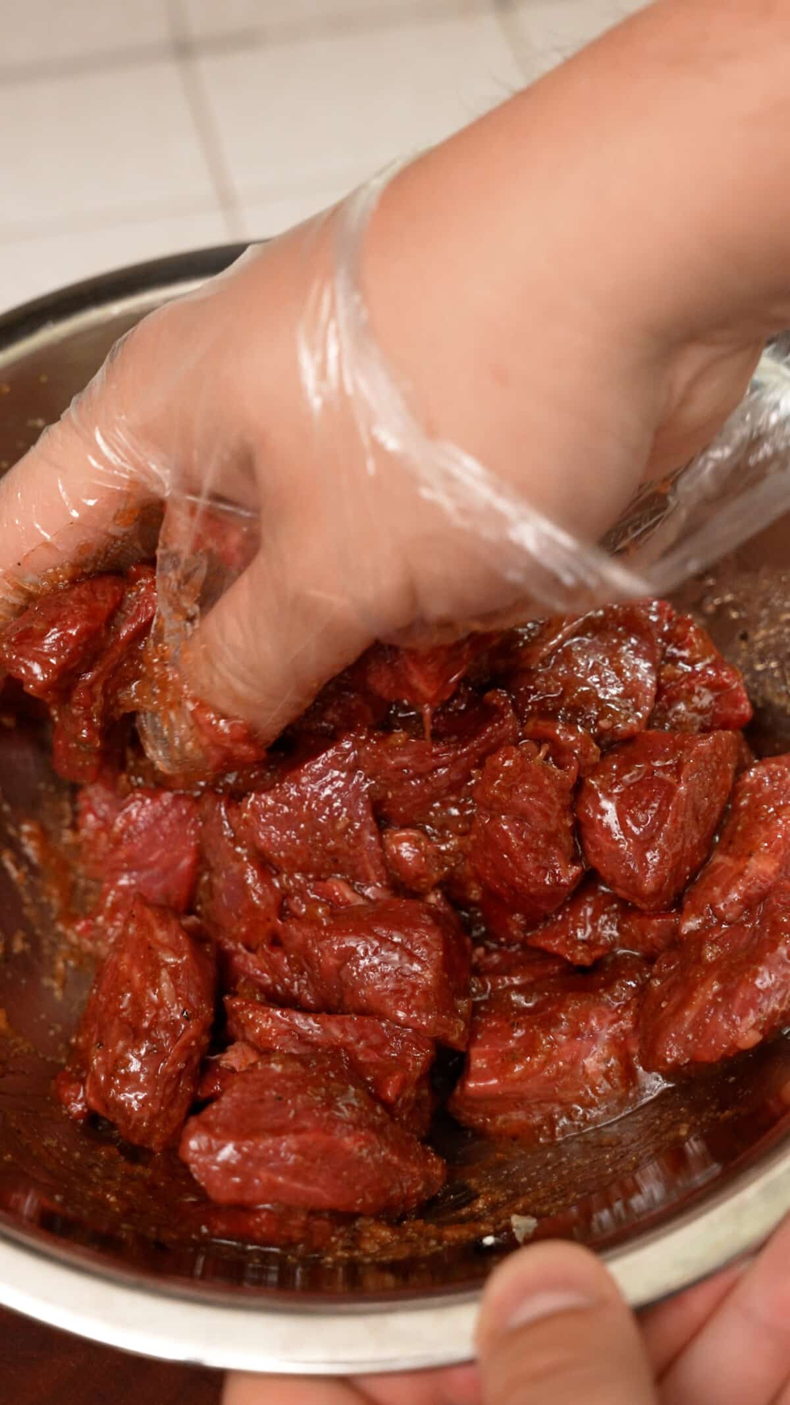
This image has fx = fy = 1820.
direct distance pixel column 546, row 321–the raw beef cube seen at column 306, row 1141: 15.7cm
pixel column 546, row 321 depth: 29.3cm
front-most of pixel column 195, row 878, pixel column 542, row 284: pixel column 542, row 284
